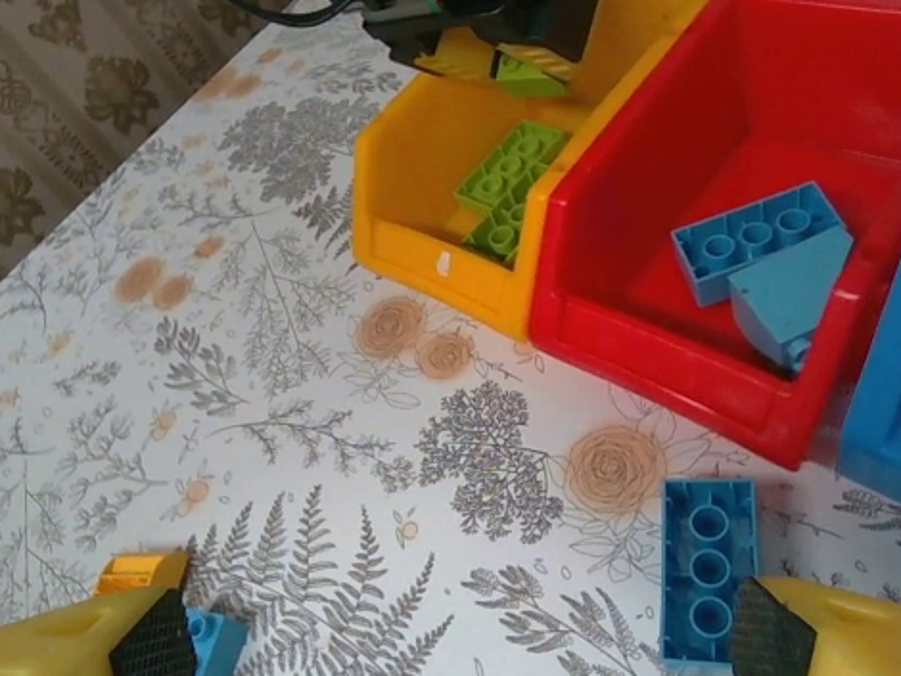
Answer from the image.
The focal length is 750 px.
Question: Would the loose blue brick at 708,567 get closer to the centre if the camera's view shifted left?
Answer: no

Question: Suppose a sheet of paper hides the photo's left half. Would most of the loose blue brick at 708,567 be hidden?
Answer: no

